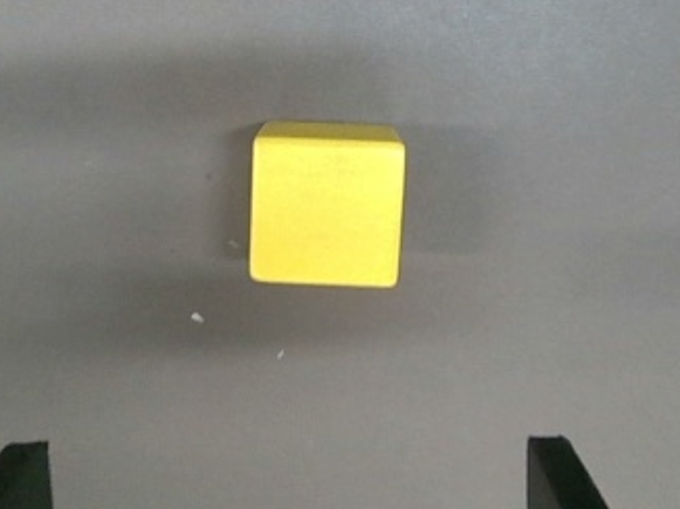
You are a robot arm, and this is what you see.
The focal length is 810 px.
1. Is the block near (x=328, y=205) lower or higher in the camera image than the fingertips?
Higher
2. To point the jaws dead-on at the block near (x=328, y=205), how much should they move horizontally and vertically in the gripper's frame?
0.3 in right and 1.3 in up
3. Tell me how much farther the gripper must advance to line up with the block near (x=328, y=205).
4.2 in
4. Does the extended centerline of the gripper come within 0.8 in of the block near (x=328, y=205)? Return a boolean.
False
